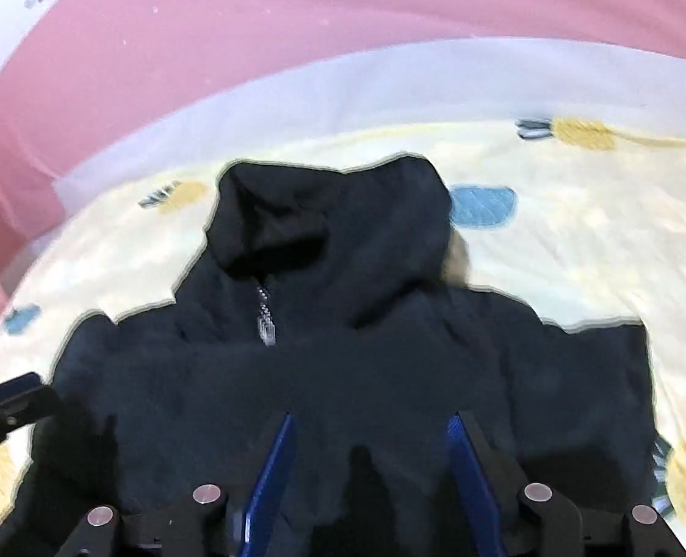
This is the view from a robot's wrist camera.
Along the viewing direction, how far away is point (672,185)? 38.6 cm
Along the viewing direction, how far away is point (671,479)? 14.6 cm
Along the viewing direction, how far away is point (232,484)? 7.5 cm
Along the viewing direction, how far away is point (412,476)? 15.0 cm
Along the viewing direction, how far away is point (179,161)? 76.8 cm
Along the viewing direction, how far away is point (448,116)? 59.7 cm
